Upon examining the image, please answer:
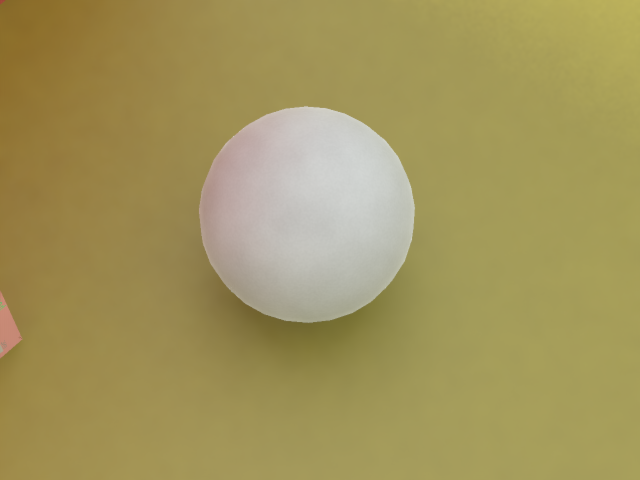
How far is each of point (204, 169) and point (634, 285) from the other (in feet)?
0.501

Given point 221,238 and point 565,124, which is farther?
point 565,124

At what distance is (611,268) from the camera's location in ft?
1.581

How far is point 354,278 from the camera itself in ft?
1.404

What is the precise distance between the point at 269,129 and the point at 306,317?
5.9cm

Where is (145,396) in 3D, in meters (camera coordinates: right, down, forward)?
(-0.056, 0.050, 0.460)

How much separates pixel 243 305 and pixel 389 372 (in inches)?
2.11

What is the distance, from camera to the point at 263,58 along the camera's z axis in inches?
20.45

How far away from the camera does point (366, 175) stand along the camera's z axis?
1.395ft

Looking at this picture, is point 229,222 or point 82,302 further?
point 82,302

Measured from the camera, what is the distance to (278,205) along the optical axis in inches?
16.49

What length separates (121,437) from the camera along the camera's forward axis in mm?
454

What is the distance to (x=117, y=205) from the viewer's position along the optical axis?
49.1 centimetres

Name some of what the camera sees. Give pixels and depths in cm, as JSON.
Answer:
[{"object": "ball", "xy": [306, 214], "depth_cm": 41.8}]

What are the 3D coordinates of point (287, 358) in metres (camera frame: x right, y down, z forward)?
(-0.011, 0.039, 0.466)

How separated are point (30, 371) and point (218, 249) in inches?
3.16

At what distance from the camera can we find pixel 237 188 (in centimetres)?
42.6

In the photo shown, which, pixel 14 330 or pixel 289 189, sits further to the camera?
pixel 14 330
